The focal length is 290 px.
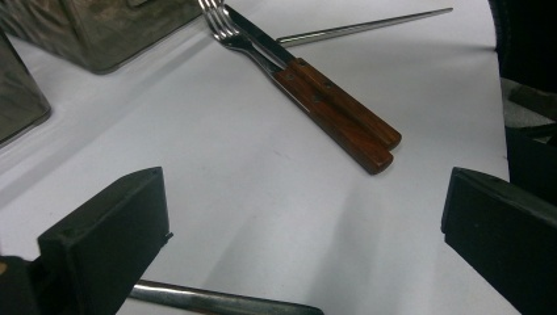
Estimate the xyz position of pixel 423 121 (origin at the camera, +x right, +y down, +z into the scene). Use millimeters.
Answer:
(103, -26, 202)

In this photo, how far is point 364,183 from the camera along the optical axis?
16.1 cm

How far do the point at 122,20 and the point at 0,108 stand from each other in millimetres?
86

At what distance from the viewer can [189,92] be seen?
191mm

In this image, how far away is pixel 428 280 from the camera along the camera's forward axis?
131mm

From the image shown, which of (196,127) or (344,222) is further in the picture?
(196,127)

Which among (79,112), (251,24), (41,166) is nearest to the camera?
(41,166)

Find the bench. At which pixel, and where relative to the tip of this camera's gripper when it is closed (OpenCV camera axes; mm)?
[217,163], offset (-43, -4, 44)

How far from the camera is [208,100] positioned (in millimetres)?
189

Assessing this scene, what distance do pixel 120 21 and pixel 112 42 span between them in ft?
0.047

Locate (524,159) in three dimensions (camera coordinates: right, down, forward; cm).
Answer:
(17.1, 0.1, 19.6)

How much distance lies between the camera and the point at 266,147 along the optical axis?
0.169 metres

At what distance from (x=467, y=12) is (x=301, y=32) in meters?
0.224

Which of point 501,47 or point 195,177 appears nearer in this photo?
point 195,177

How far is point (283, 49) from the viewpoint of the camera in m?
0.226

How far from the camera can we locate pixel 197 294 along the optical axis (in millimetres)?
115

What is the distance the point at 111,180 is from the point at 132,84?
7.7cm

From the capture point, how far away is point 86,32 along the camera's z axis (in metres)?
0.167
